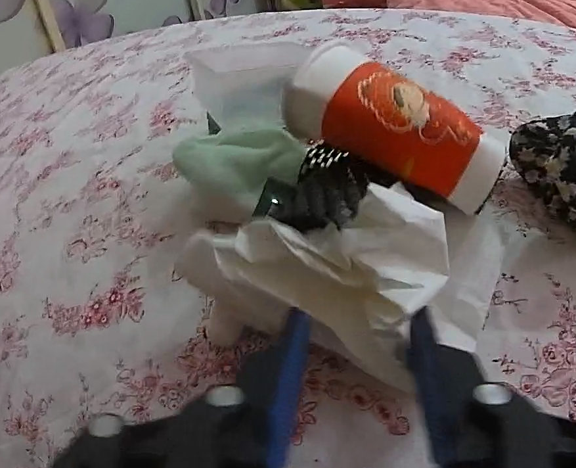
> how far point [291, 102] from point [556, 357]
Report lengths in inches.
Around 5.5 inches
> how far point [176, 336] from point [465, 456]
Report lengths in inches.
Around 5.4 inches
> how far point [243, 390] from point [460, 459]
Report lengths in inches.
Around 1.8 inches
